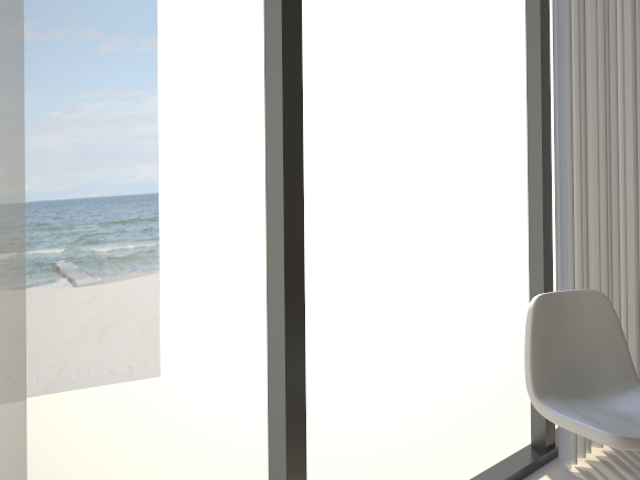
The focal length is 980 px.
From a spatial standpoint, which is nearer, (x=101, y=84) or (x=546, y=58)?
(x=546, y=58)

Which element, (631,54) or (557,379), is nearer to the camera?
(557,379)

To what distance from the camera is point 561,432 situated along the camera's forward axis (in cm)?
330

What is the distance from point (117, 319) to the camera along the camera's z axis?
13.5 m

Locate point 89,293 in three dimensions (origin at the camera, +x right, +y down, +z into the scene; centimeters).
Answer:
(-309, 70, 1327)

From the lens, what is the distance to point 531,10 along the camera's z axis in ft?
10.8

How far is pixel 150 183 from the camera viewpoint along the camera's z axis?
13.6 metres

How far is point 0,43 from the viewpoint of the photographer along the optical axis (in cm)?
152

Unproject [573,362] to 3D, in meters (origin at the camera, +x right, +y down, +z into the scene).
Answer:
(0.72, 0.34, 2.84)

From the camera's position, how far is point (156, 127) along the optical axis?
1352 cm

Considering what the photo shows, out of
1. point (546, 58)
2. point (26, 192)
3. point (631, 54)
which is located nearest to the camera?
point (546, 58)

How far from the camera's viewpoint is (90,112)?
13008 mm

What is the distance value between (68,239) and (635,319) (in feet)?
34.0

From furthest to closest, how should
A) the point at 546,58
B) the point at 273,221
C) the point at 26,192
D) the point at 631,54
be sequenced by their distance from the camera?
1. the point at 26,192
2. the point at 631,54
3. the point at 546,58
4. the point at 273,221

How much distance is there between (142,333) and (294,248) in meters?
11.7

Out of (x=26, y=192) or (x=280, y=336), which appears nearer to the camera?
(x=280, y=336)

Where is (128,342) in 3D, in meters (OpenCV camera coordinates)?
(-2.62, 1.39, 13.63)

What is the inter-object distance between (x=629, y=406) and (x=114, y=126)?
1125 centimetres

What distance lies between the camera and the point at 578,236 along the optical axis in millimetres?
3303

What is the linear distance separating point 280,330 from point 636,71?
2035mm

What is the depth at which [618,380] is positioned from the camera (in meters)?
2.85

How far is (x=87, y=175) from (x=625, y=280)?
10407 millimetres

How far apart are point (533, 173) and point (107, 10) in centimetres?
1066
